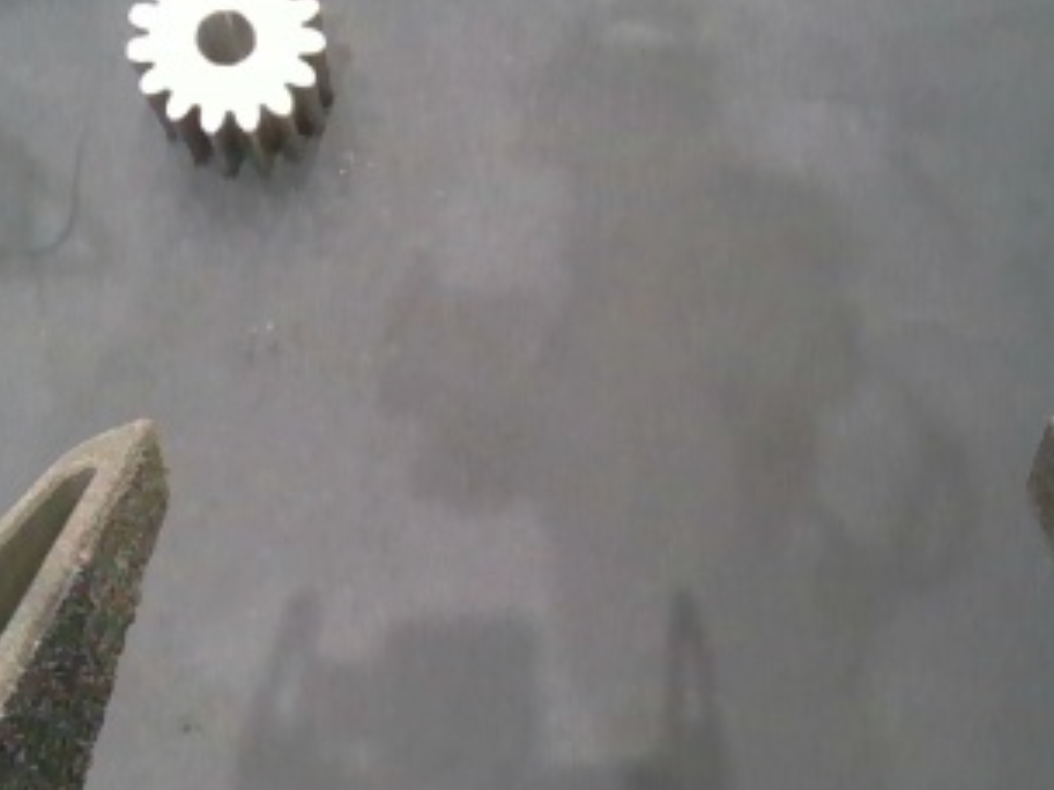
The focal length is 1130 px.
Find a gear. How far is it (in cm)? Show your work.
Position in the image: (227, 50)
Endpoints: (138, 71), (324, 46)
Apparent span = sqrt((324 - 138)**2 + (71 - 46)**2) = 188 px
Physical span ~ 4.8 cm
Depth = focal length * physical span / apparent span = 1130 * 4.8 / 188 = 28.9 cm
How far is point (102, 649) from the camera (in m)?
0.109
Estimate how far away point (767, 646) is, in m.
0.310
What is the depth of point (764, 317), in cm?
31.8
